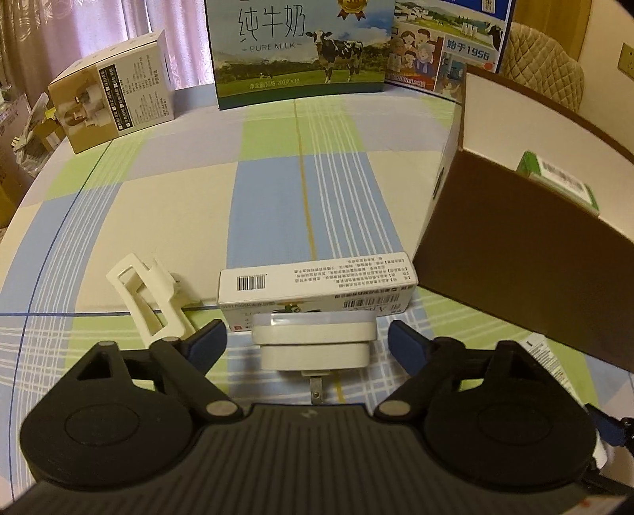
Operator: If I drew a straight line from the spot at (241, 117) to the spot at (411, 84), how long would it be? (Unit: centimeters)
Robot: 31.3 cm
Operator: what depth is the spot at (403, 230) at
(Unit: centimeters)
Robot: 25.4 cm
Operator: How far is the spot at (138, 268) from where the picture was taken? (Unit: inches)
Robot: 7.6 in
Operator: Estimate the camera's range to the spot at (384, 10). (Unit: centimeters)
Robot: 32.0 cm
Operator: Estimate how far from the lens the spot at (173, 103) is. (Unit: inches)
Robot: 15.4 in
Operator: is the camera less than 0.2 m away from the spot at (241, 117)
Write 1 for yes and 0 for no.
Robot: 0
